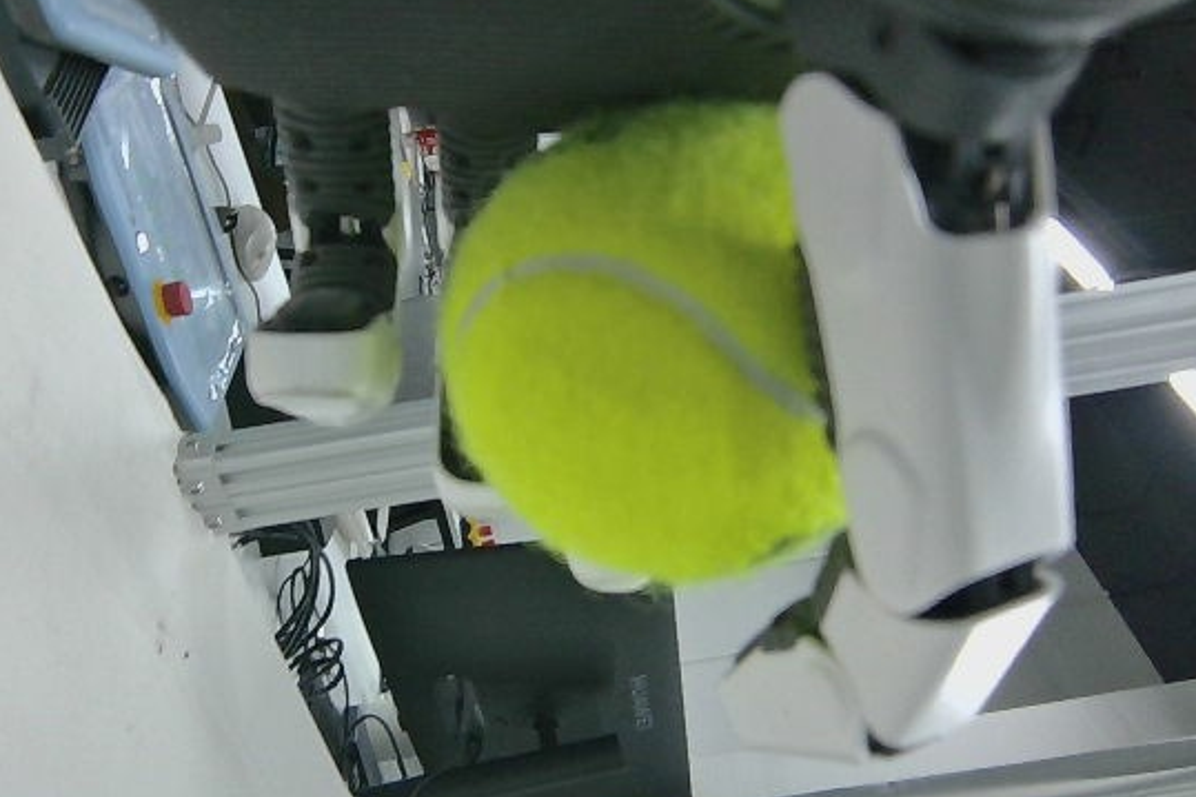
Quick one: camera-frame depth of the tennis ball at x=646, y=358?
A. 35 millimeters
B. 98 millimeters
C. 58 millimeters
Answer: B
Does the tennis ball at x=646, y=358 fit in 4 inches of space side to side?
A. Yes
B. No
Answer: A
